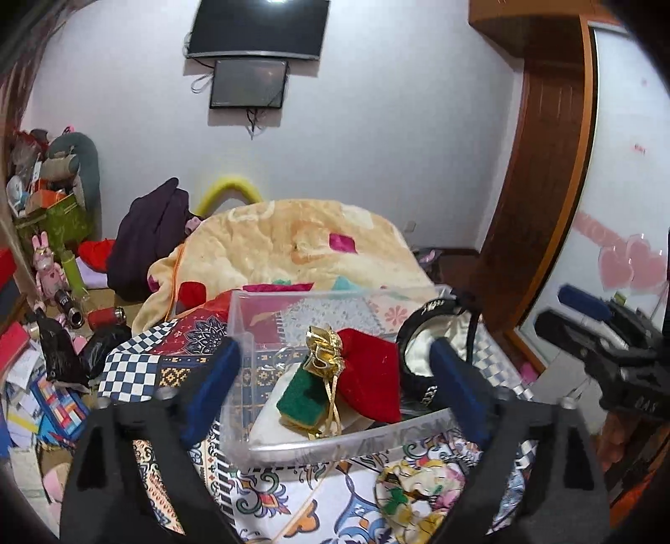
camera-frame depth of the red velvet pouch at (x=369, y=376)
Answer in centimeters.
18.7

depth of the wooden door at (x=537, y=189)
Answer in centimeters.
150.2

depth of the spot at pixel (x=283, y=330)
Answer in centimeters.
28.2

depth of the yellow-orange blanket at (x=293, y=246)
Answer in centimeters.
72.1

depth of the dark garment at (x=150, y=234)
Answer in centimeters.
61.3

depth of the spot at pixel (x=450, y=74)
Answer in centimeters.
129.7

